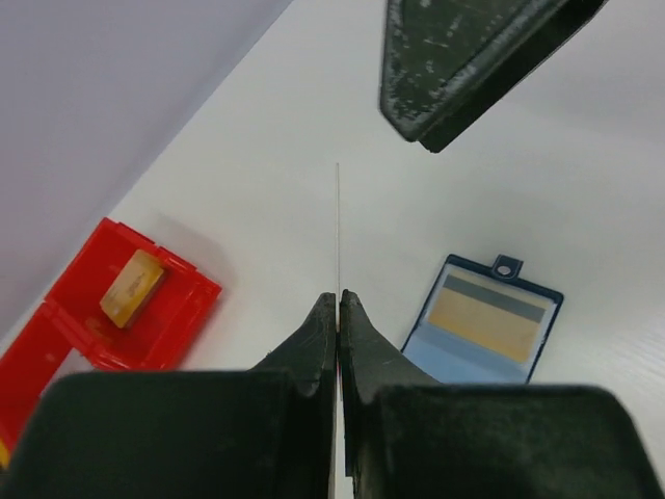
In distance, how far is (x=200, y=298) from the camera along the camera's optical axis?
17.32 inches

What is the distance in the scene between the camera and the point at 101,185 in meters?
0.61

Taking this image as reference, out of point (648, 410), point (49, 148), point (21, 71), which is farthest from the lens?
point (49, 148)

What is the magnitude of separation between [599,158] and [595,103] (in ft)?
0.21

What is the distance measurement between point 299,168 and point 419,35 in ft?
1.42

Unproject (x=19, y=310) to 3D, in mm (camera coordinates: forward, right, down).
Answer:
(607, -482, 91)

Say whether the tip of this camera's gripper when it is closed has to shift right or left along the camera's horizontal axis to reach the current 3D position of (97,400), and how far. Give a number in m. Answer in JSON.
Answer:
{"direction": "left", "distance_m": 0.020}

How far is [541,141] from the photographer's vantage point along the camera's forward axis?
0.40 meters

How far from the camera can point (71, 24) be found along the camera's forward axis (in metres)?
0.50

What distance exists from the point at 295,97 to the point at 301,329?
1.717 ft

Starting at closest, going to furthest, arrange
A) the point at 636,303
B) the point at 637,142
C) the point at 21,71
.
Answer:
the point at 636,303 → the point at 637,142 → the point at 21,71

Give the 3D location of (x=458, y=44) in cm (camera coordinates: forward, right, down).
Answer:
(8.4, 2.5, -4.3)

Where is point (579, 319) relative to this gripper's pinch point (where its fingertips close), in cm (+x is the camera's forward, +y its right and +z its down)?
(17.4, 19.3, 3.7)

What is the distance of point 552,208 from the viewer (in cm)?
36.8

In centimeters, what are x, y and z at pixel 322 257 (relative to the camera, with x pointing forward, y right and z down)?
(44.2, -1.7, 0.8)

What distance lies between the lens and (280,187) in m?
0.51

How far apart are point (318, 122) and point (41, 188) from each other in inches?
15.55

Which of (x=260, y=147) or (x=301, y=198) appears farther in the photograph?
(x=260, y=147)

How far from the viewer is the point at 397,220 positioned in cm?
42.5

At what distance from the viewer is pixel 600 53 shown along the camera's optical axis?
1.365 ft

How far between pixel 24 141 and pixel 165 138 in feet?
0.61

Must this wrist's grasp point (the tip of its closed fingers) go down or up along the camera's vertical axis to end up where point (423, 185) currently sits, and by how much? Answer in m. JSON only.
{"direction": "up", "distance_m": 0.088}

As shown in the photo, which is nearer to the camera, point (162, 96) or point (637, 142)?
point (637, 142)

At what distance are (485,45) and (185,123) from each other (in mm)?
656

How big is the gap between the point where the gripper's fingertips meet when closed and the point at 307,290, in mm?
286

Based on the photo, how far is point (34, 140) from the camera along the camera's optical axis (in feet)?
1.72

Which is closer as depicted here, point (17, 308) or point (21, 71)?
point (21, 71)
